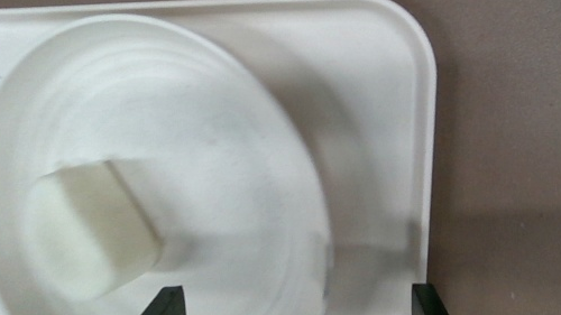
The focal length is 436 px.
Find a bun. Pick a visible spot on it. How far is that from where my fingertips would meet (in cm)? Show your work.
Where the fingertips would meet: pixel (298, 296), depth ≈ 16.4 cm
Bun: pixel (84, 239), depth ≈ 19.3 cm
Forward = object depth - fingertip depth = 19.3 - 16.4 = 2.9 cm
Right of the fingertips ≈ -9.8 cm
Down from the fingertips ≈ -1.5 cm
Distance = √(forward² + right² + down²) = √(2.9² + (-9.8)² + (-1.5)²) = 10.3 cm
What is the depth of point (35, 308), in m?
0.236
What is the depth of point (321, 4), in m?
0.182
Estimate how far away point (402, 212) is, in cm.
18.5
